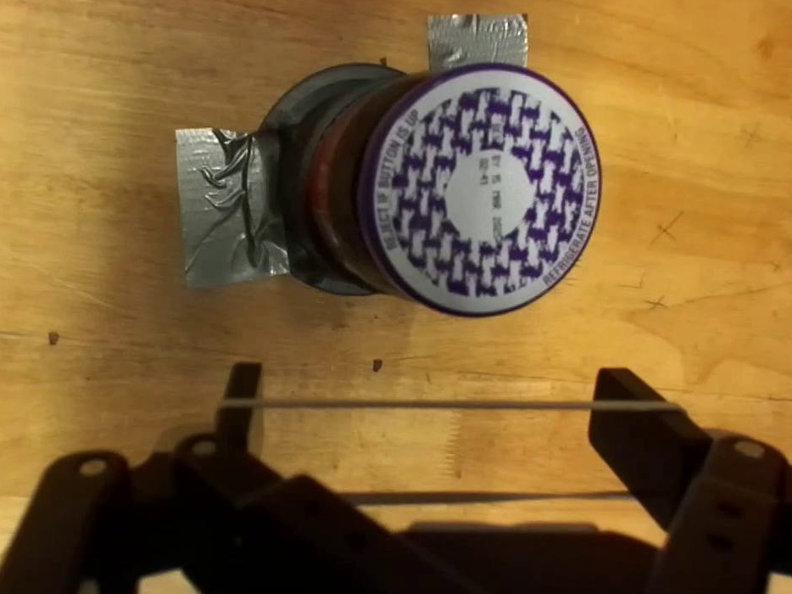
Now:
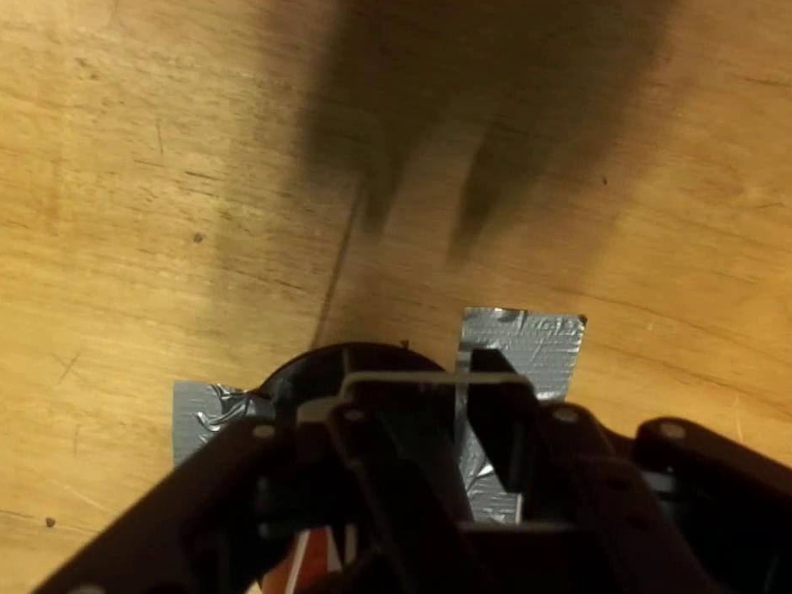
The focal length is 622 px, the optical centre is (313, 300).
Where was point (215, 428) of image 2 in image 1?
[221, 183]
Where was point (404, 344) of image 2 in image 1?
[382, 61]
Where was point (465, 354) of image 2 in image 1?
[436, 64]
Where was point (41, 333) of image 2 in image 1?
[39, 91]
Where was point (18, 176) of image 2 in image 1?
out of view
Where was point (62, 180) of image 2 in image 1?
out of view
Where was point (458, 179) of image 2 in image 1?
out of view
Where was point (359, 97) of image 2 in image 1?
out of view
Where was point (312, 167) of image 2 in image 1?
out of view
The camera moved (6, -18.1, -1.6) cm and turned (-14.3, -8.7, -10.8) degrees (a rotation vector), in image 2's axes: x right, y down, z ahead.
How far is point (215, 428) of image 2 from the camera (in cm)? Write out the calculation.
Same point in image 1: (221, 183)
Lens distortion: small
With the camera's turn undone = (221, 183) rotated by (14.3, 8.7, 10.8) degrees = (353, 5)
Shift in y = 5 - 428 = -423 px
Pixels from centre = 5 - 300 = -295 px
Depth = (focal length × move down - pixels from centre × move ahead) / shift = (622 × (-18.1) - (-295) × (-1.6)) / (-423) = (-11258.2 - 472) / (-423) = -11730.2 / (-423) = 27.7 cm
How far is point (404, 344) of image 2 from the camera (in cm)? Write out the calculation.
Same point in image 1: (382, 61)
Lens distortion: small
With the camera's turn undone = (382, 61) rotated by (14.3, 8.7, 10.8) degrees = (566, -122)
Shift in y = -122 - 344 = -466 px
Pixels from centre = -122 - 300 = -422 px
Depth = (focal length × move down - pixels from centre × move ahead) / shift = (622 × (-18.1) - (-422) × (-1.6)) / (-466) = (-11258.2 - 675.2) / (-466) = -11933.4 / (-466) = 25.6 cm
